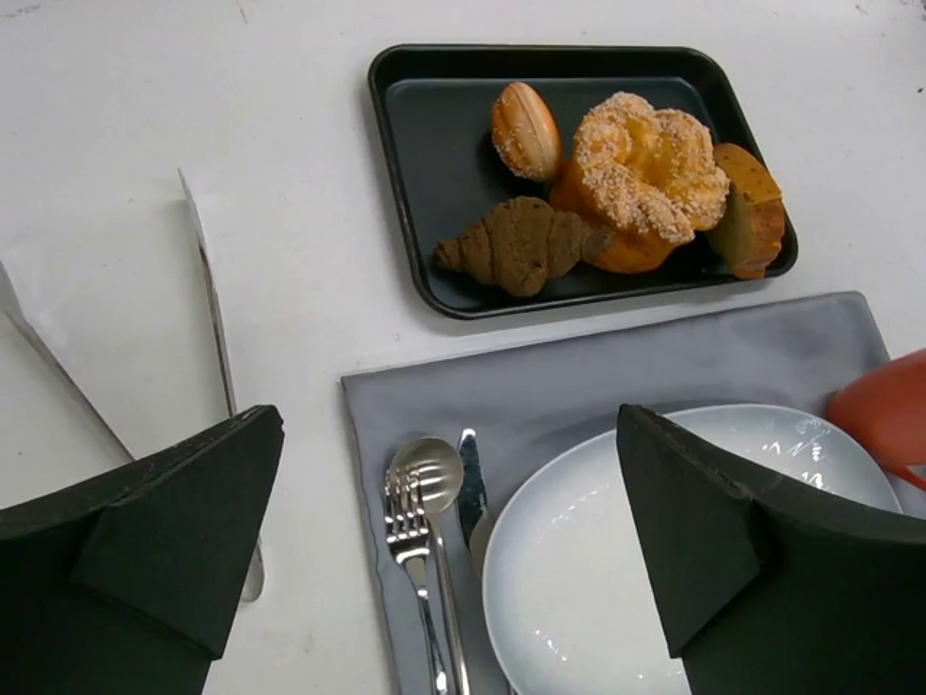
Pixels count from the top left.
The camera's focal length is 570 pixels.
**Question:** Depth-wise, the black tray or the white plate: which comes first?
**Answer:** Closer: the white plate

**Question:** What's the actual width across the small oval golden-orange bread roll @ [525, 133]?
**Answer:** I'd say 0.051 metres.

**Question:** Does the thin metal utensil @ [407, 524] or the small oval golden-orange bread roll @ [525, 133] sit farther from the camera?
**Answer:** The small oval golden-orange bread roll is the more distant one.

